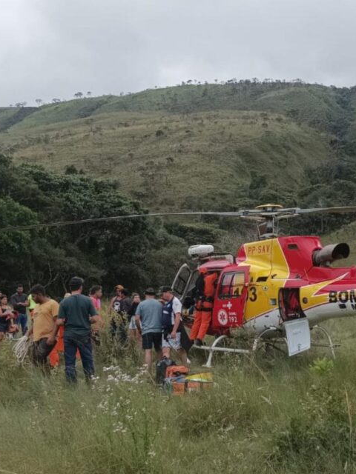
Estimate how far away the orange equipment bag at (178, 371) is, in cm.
751.6
